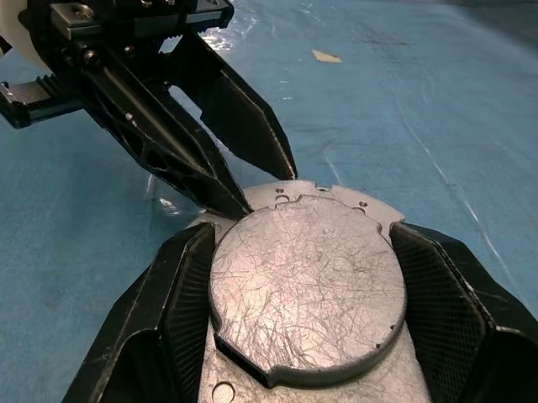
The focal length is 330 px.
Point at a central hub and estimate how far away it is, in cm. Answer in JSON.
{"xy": [308, 290], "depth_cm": 8.0}
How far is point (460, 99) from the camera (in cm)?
29.8
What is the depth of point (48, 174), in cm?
18.2
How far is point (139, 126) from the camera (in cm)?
9.9
